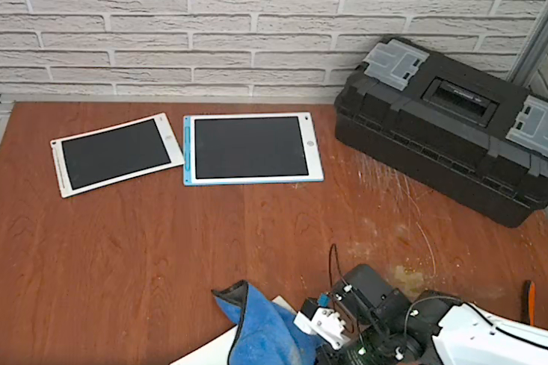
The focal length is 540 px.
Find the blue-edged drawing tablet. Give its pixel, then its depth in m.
(217, 148), 1.138 m
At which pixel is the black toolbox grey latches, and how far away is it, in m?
(502, 151), 0.927 m
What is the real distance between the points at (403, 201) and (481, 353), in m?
0.527
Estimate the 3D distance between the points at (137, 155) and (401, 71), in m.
0.552
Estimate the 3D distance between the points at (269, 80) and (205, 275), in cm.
48.8
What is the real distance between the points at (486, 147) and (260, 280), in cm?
45.6
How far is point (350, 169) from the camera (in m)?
1.116
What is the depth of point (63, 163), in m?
1.104
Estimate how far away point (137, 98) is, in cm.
126.1
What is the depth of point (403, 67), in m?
1.049
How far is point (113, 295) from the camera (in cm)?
93.2
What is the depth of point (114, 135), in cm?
117.4
